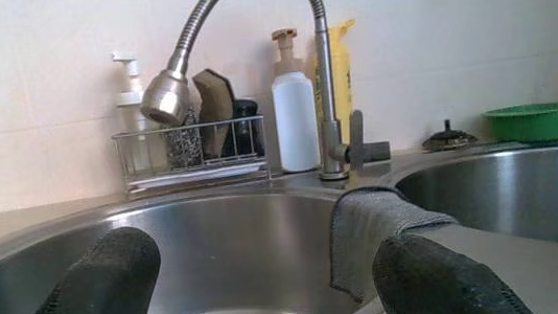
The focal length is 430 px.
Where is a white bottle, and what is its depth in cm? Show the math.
Pixel: (293, 89)
Endpoints: (285, 30), (302, 171)
Apparent size = sqrt((302 - 285)^2 + (171 - 30)^2) = 142 px
True size: about 19.2 cm
Distance = focal length * true size / apparent size = 430 * 19.2 / 142 = 58.1 cm
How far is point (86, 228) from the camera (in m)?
0.509
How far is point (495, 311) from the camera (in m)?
0.066
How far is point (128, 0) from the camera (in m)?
0.585
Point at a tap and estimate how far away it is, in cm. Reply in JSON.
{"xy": [165, 104], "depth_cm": 37.4}
